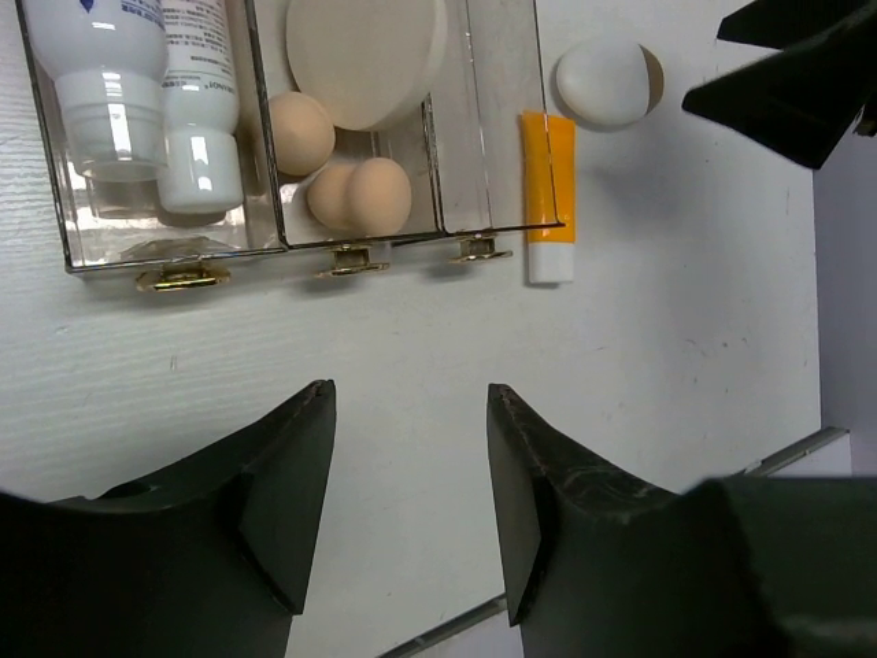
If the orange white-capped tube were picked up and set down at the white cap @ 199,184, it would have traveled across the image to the left.
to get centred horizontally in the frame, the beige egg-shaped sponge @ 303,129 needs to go right.
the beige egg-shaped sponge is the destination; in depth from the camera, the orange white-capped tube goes closer
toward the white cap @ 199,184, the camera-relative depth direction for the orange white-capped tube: closer
